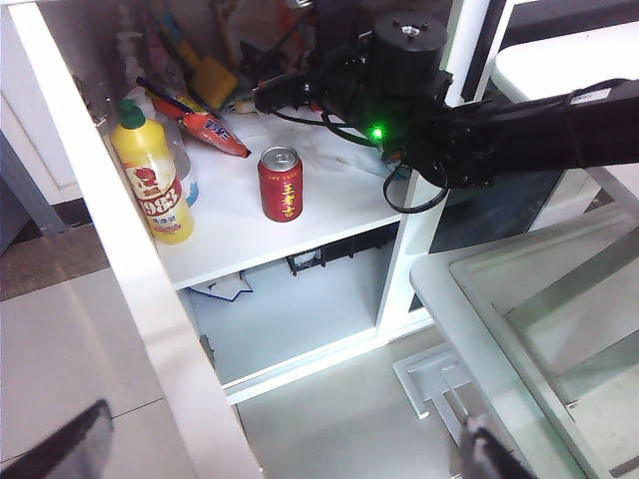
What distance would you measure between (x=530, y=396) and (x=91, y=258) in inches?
43.72

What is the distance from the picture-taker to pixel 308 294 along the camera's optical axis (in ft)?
3.672

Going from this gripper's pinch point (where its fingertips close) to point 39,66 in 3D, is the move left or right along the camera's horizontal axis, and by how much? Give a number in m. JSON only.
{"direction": "left", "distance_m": 0.157}

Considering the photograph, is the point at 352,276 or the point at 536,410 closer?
the point at 536,410

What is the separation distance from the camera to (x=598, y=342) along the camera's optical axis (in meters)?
0.690

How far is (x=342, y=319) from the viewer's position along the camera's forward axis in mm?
1076

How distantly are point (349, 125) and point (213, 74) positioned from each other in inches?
19.57

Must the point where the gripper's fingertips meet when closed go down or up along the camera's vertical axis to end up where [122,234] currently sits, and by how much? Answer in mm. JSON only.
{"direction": "up", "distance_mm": 41}

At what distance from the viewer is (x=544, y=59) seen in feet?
1.635

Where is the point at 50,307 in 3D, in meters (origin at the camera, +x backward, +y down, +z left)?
(-1.146, 0.169, 0.698)

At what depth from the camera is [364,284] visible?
1.137m

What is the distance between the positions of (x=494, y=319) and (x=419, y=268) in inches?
5.92

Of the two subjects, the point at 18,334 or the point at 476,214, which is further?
the point at 18,334

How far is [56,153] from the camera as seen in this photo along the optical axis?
109.9 cm

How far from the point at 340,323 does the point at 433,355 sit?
244mm

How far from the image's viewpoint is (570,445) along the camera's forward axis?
616 mm

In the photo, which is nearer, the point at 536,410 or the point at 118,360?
the point at 536,410

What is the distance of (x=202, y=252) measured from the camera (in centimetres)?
69.1

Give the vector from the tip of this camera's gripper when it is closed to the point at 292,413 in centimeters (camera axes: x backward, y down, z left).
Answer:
(-94.4, 35.8, 7.3)

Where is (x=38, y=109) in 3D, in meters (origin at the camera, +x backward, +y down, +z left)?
(-1.004, -0.291, 0.639)

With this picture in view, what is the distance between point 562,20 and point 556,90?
13.1 centimetres

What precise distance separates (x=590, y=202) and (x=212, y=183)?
70.2cm

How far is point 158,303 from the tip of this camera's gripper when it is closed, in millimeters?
99

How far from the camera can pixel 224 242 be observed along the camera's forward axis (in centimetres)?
70.3

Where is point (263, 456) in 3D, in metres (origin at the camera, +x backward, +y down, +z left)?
(-0.984, 0.467, 0.140)
